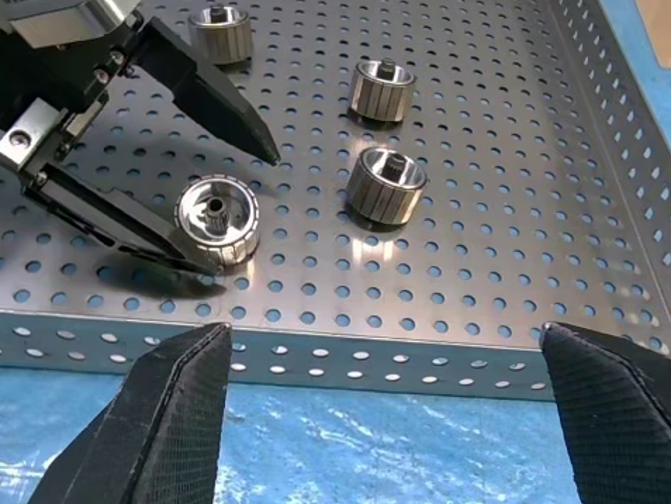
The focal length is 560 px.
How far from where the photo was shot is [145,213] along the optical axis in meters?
0.209

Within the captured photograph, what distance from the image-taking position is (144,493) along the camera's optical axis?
6.0 cm

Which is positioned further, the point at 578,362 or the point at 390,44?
the point at 390,44

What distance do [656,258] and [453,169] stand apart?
0.112 m

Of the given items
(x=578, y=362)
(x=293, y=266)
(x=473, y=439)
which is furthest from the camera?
(x=293, y=266)

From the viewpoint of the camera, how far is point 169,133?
0.954 feet

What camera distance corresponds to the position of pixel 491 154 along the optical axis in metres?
0.322

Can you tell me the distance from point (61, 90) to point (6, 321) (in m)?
0.080

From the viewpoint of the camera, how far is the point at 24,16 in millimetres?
148

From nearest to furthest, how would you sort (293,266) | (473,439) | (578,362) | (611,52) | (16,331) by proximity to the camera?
(578,362) → (16,331) → (473,439) → (293,266) → (611,52)

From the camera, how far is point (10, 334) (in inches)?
7.31

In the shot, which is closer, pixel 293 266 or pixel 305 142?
pixel 293 266

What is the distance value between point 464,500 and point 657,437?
0.497 feet

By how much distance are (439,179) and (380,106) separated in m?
0.051

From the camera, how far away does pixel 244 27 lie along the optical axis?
1.037ft

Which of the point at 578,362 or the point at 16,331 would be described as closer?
the point at 578,362

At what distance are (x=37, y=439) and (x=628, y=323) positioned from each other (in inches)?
10.09

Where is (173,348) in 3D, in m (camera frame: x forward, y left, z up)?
(0.086, 0.025, -0.015)

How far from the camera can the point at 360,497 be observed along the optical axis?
0.198 meters

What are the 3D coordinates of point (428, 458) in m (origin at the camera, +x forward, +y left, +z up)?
(0.210, -0.036, -0.079)

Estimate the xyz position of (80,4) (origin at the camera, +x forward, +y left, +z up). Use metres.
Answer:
(0.140, 0.064, 0.062)

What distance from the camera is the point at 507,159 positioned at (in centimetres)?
32.0

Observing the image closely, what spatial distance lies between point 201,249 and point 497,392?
0.132 metres
